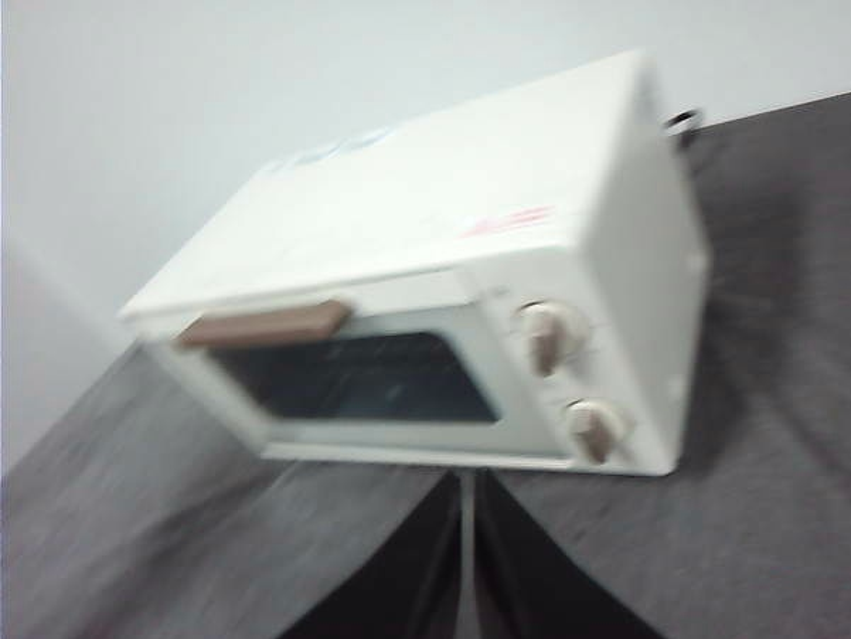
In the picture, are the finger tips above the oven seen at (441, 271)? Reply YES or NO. NO
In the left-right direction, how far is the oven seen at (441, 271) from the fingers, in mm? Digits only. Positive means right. -12
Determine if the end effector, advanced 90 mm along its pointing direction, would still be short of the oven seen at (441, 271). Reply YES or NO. YES
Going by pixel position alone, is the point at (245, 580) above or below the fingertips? below
